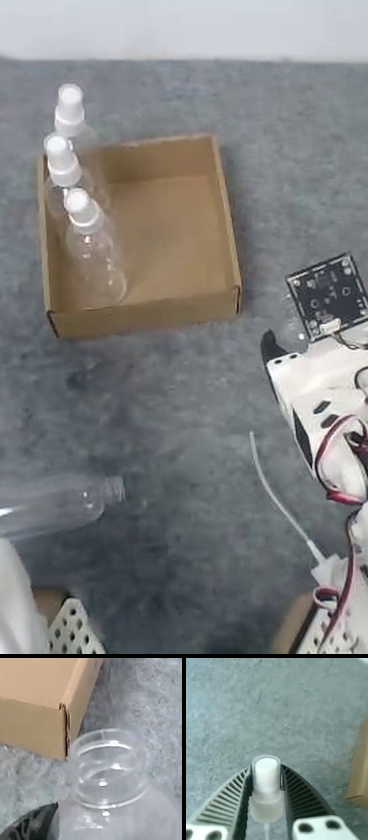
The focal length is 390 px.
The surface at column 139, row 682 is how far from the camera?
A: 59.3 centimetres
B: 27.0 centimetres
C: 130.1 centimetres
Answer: B
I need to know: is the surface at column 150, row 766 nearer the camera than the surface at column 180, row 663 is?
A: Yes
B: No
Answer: A
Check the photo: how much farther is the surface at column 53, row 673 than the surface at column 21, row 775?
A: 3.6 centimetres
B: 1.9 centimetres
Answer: A
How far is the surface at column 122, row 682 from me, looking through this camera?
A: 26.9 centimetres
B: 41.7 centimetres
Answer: A
